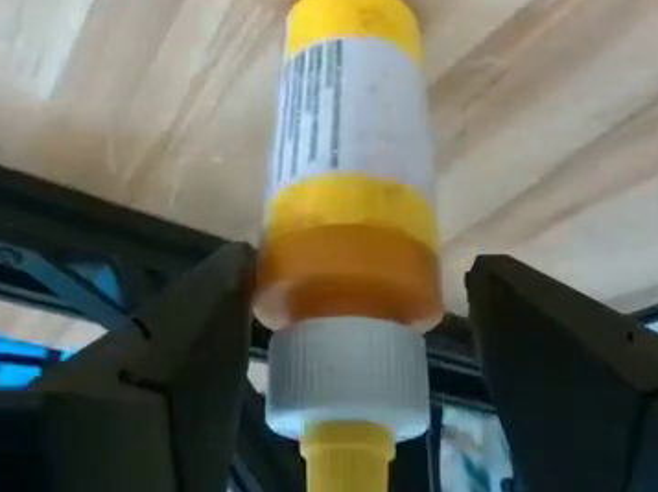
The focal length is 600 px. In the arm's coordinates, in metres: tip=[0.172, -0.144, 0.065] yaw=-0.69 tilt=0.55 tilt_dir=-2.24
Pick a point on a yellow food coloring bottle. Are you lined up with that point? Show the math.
Yellow food coloring bottle: pixel (345, 144)
Where the gripper would land: (367, 272)
Error right in the image ≈ -0.004 m
Error up in the image ≈ 0.015 m
Image right, in the arm's axes = (cos(yaw), sin(yaw)) = (cos(-0.69), sin(-0.69)) = (0.771, -0.637)
Image up, in the arm's axes = (-sin(yaw), cos(yaw)) = (0.637, 0.771)
Move = error right × image right + error up × image up = -0.004 × (0.771, -0.637) + 0.015 × (0.637, 0.771) = (0.006, 0.014) m
Target = tip + move = (0.172, -0.144) + (0.006, 0.014) = (0.178, -0.130) m
Distance to move = √(0.006² + 0.014²) = 0.015 m
Lined up (within 0.02 m)? 0.015 < 0.02, so yes
